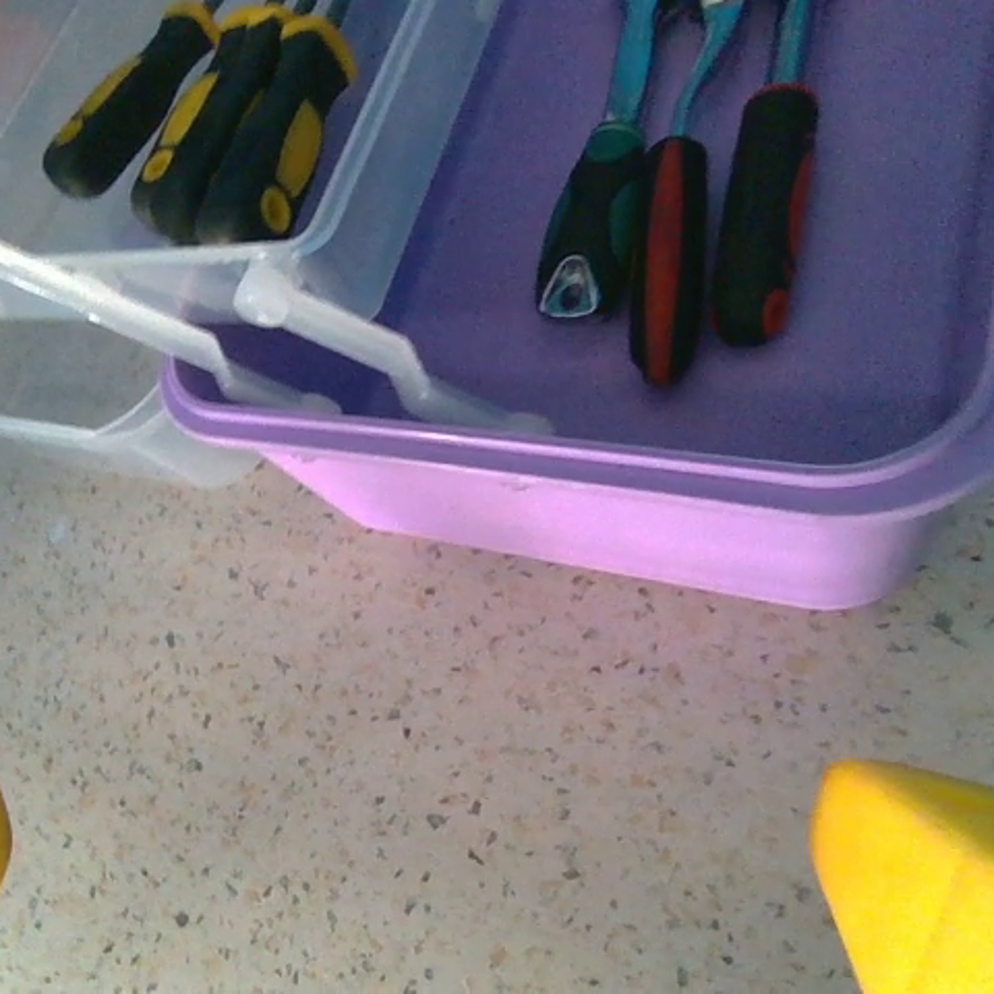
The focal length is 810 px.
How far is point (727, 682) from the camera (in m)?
0.166
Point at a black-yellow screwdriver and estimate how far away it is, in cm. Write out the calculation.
Location: (264, 177)
Edges: (252, 112), (321, 140)
Size in the image = √((321 - 252)² + (140 - 112)²) = 74 px
Physical size ≈ 1.5 cm
Distance = focal length × physical size / size in the image = 810 × 1.5 / 74 = 16.4 cm
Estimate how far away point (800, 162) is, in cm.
19.0
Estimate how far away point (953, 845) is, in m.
0.071
